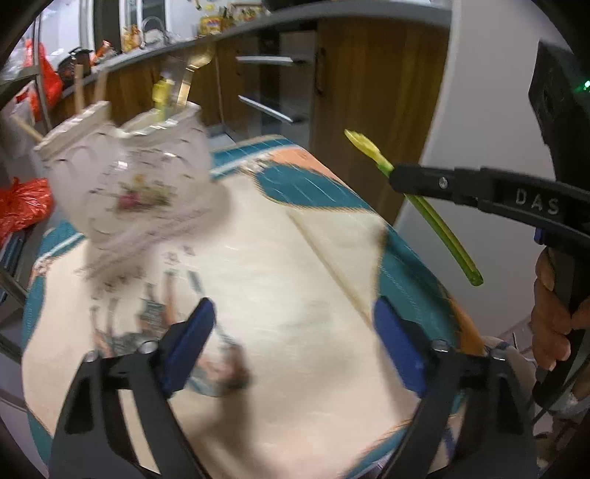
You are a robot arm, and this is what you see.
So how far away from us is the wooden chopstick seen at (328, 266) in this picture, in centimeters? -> roughly 17.1 centimeters
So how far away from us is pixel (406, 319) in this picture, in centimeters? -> roughly 14.1 centimeters
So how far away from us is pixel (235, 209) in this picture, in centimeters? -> roughly 21.6 centimeters
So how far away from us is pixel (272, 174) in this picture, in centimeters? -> roughly 25.5 centimeters
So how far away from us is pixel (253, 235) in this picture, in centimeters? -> roughly 19.3 centimeters
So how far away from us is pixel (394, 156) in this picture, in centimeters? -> roughly 44.4 centimeters
